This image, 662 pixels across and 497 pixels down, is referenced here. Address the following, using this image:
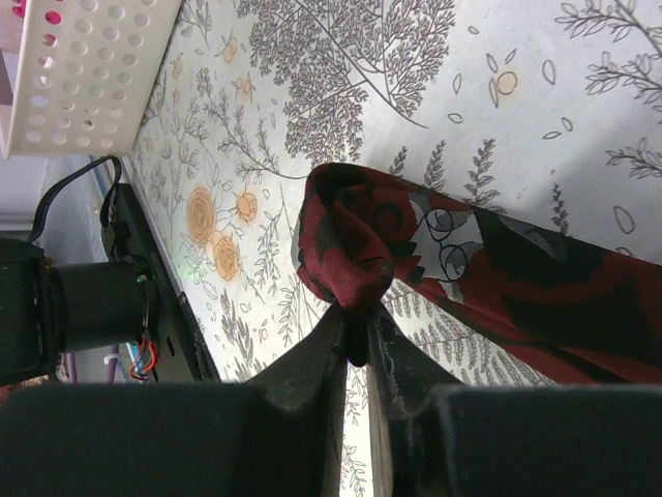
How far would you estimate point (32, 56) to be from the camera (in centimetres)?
28.6

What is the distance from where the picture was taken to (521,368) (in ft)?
0.479

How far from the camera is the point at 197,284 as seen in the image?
1.016ft

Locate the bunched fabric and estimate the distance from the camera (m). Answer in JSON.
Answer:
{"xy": [357, 250], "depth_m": 0.146}

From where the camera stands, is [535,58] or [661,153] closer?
[661,153]

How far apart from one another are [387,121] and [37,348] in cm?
25.0

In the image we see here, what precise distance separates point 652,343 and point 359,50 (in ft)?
0.512

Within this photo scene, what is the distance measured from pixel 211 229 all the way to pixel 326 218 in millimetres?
161

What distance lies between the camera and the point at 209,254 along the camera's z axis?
297 mm

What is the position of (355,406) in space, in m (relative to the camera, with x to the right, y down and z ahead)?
(0.011, 0.073, 0.205)

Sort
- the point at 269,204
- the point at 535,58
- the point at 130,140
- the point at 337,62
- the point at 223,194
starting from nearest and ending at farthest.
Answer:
the point at 535,58 < the point at 337,62 < the point at 269,204 < the point at 223,194 < the point at 130,140

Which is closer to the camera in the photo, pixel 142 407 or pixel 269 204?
pixel 142 407

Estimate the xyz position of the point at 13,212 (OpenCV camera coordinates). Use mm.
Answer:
(-419, -47, 617)

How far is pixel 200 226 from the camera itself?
303 millimetres

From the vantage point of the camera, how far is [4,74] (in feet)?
1.244

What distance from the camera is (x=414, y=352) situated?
95 mm

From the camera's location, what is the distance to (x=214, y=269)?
29.2 centimetres

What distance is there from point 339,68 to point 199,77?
13.3cm
